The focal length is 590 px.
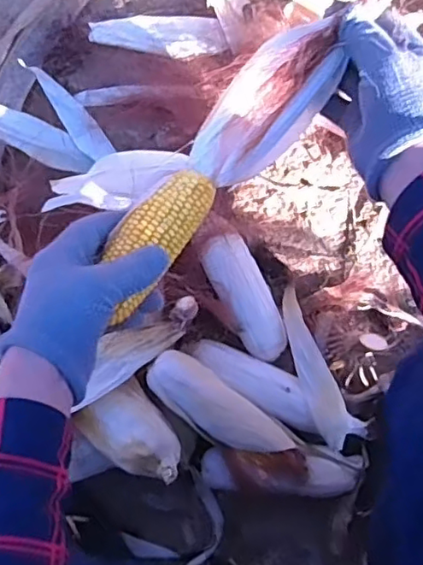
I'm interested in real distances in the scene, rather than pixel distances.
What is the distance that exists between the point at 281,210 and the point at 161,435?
29.7 cm

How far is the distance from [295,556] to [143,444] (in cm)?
24.3

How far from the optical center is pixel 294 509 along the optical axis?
2.334ft

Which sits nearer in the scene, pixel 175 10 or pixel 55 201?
pixel 55 201

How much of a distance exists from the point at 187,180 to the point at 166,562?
1.596 ft

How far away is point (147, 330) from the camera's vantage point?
2.164ft

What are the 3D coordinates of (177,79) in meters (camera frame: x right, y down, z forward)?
(-0.038, -0.225, 0.638)

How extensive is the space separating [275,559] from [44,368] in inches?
19.31

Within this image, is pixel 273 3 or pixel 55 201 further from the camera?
pixel 273 3

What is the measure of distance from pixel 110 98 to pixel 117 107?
0.048 feet

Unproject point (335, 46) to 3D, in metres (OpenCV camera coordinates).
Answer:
(0.084, -0.161, 0.390)

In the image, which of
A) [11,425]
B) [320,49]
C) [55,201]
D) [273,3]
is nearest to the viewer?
[11,425]

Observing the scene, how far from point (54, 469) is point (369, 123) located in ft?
0.91

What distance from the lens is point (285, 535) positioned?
712 mm

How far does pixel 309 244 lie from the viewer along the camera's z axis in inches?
28.74

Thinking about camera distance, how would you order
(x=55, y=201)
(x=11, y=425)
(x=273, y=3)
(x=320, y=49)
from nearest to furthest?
(x=11, y=425) < (x=320, y=49) < (x=55, y=201) < (x=273, y=3)

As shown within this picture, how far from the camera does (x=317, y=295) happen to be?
73.3 cm

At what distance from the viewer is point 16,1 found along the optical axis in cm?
69.4

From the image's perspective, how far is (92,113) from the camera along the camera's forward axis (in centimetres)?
66.8

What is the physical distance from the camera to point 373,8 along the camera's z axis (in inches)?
15.06

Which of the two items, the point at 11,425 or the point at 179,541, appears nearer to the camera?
the point at 11,425

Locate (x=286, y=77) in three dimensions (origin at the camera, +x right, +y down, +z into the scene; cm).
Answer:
(5.0, -13.8, 38.5)

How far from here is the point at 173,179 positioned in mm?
415
